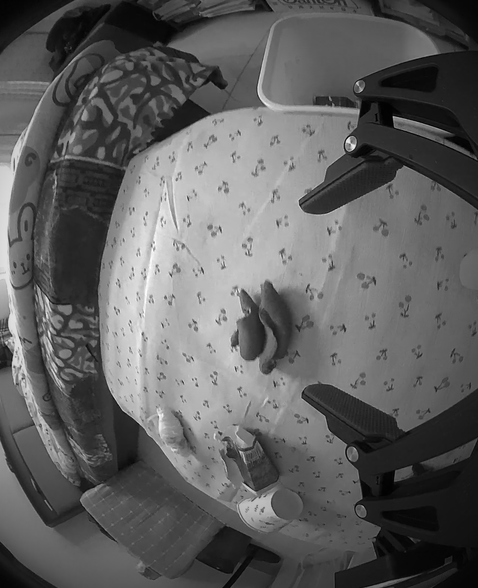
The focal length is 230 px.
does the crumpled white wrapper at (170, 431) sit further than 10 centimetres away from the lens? yes
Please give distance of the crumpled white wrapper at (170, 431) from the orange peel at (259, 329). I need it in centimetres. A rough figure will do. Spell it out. twenty-three centimetres
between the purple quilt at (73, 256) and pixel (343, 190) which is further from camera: the purple quilt at (73, 256)
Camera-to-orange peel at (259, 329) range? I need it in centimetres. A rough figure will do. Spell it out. twenty centimetres
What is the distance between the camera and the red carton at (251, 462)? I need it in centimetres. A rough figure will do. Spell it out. twenty-one centimetres
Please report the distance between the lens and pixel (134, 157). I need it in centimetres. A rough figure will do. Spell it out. thirty centimetres
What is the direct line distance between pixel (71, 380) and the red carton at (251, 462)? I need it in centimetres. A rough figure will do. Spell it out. fifty centimetres
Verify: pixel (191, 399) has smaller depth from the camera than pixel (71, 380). yes
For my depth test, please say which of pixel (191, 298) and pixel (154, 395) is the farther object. pixel (154, 395)
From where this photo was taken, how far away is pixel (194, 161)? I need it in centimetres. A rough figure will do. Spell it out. twenty-three centimetres
